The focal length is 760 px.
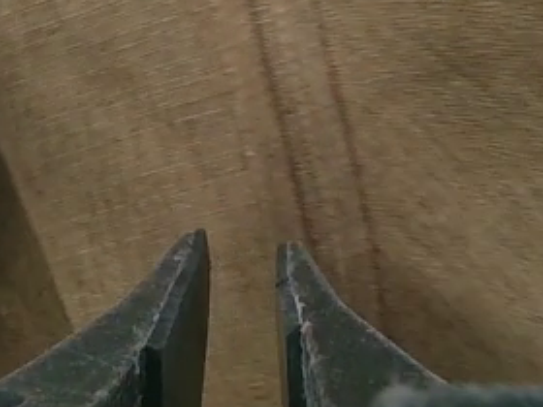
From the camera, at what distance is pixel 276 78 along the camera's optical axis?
0.562 feet

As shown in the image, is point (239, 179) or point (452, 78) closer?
point (452, 78)

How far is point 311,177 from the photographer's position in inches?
6.69

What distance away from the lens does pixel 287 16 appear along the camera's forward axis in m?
0.170

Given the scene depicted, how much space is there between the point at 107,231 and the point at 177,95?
0.038 meters

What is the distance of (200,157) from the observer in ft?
0.584

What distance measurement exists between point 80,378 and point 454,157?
98 mm

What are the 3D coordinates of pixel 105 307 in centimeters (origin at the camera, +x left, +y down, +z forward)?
(4.1, 2.5, 18.9)

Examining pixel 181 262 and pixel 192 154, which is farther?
pixel 192 154

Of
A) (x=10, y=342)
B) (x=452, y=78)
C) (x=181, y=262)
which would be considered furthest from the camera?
(x=10, y=342)

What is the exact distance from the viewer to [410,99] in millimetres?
159

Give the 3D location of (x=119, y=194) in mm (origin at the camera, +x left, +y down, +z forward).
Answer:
(37, -2, 186)

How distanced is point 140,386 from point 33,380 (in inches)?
0.45

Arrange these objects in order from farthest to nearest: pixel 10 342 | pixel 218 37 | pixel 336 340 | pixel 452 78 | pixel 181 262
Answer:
pixel 10 342 → pixel 218 37 → pixel 452 78 → pixel 181 262 → pixel 336 340

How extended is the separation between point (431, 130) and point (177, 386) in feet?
0.277

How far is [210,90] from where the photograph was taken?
0.176m

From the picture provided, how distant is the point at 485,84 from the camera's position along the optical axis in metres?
0.149

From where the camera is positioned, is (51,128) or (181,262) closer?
(181,262)

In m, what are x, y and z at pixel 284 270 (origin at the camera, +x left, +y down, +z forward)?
(-0.002, 0.011, 0.125)

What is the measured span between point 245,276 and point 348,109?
4.5cm

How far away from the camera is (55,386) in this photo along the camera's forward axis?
3.14 inches

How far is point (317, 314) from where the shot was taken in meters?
0.103
